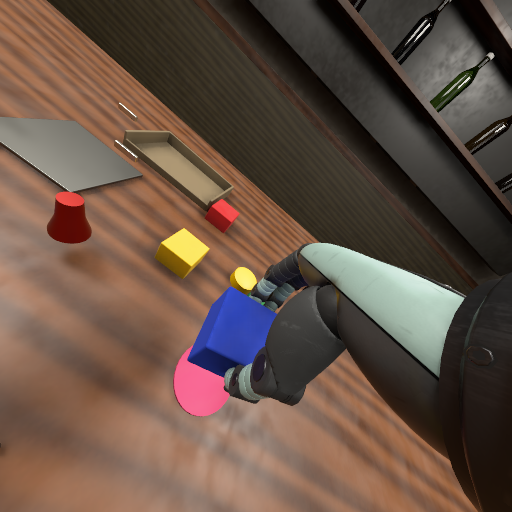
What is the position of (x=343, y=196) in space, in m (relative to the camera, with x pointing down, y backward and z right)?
(-0.564, -1.716, 0.830)

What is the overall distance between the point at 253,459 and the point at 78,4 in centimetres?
295.3

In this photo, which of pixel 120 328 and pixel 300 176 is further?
pixel 300 176

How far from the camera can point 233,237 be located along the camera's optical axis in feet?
1.45

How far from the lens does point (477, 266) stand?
69.22 inches

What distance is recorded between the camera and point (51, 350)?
0.17 meters

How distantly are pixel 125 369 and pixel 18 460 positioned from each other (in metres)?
0.07

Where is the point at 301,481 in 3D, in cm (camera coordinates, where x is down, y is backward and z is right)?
(28.4, -22.8, 5.7)

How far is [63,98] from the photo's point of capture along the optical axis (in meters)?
0.37

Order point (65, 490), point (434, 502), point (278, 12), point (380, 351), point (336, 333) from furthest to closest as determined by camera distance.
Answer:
point (278, 12) > point (434, 502) > point (65, 490) > point (336, 333) > point (380, 351)

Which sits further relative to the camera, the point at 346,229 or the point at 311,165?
the point at 346,229

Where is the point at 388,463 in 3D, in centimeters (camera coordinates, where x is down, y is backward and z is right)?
(37.2, -32.4, 23.7)

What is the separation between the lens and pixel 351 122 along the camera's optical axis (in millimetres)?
1429

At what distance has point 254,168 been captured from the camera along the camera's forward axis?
5.858ft

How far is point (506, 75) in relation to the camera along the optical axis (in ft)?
3.38

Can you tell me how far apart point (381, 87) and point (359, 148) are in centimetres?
38.6

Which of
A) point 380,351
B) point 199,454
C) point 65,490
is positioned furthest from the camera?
point 199,454

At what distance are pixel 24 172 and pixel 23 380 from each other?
0.27 metres

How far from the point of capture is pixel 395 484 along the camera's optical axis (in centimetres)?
30.7

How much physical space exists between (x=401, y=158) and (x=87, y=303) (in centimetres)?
187.8

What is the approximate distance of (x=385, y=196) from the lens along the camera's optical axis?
5.326ft

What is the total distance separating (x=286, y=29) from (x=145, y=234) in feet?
5.52

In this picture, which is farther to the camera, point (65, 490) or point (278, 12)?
point (278, 12)
